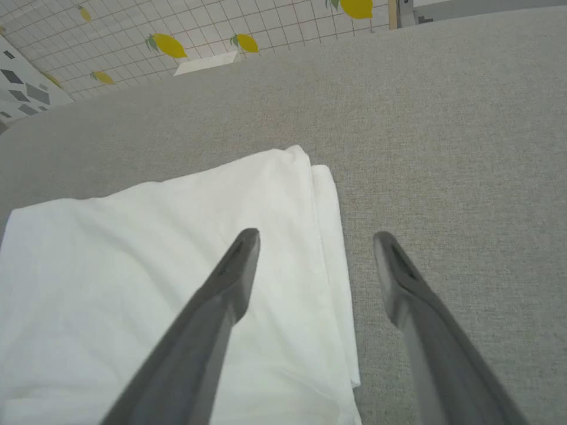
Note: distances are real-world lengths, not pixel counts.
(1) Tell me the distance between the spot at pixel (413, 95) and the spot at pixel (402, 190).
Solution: 4.4 inches
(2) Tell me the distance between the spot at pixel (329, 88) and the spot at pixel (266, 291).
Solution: 8.9 inches
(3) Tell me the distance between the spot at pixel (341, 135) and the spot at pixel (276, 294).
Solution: 6.1 inches
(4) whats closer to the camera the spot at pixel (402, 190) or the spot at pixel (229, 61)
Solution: the spot at pixel (402, 190)
